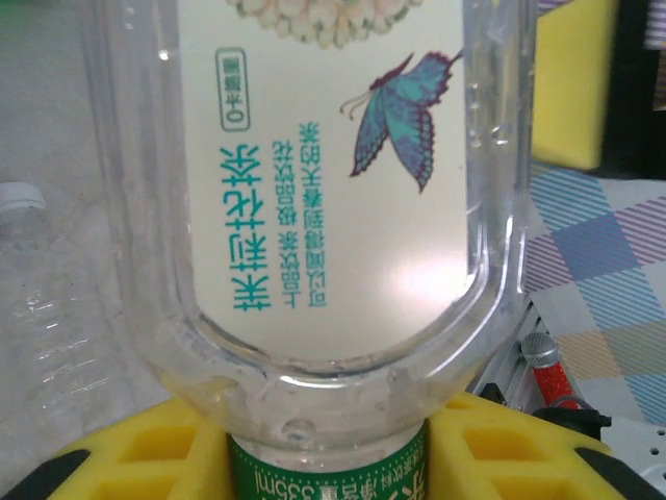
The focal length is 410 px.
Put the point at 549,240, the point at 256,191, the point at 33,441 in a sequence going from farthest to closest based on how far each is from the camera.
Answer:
the point at 549,240, the point at 33,441, the point at 256,191

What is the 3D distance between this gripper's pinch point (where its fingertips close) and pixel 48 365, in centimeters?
23.4

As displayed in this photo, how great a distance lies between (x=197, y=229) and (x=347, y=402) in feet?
0.10

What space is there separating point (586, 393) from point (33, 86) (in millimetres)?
849

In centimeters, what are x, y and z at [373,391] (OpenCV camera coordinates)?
(0.6, 1.9, 5.6)

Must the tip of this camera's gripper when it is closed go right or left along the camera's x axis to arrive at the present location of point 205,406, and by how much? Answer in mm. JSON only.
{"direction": "left", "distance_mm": 18}

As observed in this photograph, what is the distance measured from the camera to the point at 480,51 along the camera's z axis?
2.01 inches

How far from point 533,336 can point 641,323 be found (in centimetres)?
15.8

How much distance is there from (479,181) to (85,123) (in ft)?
1.09

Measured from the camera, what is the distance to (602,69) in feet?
0.43

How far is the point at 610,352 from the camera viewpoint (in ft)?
2.10

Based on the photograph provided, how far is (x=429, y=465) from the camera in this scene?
0.07m

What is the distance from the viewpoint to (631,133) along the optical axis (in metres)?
0.14

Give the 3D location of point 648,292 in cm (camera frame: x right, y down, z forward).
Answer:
(45.7, 5.8, 57.5)

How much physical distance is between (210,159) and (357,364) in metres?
0.03

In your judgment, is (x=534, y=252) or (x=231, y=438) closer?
(x=231, y=438)

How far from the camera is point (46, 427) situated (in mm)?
239

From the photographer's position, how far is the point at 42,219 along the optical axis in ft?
0.88

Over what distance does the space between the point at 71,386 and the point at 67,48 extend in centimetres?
25.2

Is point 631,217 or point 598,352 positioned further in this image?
point 598,352

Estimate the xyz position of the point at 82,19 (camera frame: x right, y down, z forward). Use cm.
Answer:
(-19.8, -18.8, 32.7)

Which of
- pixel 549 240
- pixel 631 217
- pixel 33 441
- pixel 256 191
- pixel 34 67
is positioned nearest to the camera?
pixel 256 191

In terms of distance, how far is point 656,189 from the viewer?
523mm

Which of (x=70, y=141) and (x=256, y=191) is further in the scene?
(x=70, y=141)

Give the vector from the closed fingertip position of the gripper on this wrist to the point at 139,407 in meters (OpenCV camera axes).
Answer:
(-0.127, 0.070, 0.180)

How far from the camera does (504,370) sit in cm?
57.2

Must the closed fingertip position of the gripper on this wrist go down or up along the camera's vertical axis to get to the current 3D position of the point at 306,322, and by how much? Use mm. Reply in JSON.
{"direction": "up", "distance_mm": 26}
